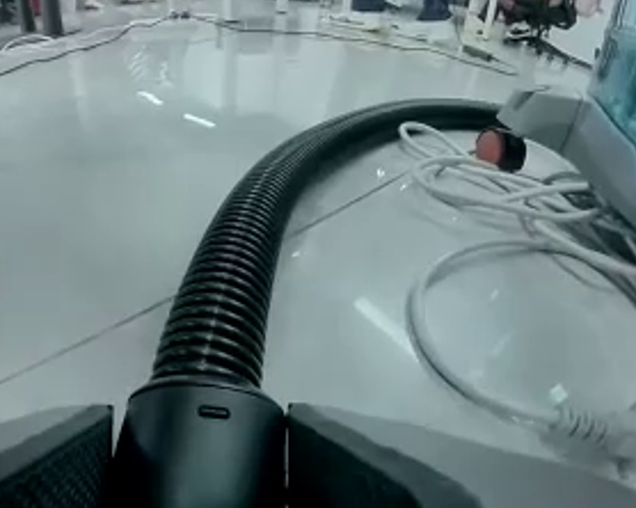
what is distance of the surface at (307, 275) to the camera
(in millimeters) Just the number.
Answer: 209
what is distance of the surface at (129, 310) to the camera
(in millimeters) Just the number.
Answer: 162
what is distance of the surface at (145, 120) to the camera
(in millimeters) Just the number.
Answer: 354
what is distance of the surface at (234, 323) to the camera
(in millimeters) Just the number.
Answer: 117
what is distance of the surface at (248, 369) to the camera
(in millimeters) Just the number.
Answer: 113
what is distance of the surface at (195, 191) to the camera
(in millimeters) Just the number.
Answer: 258
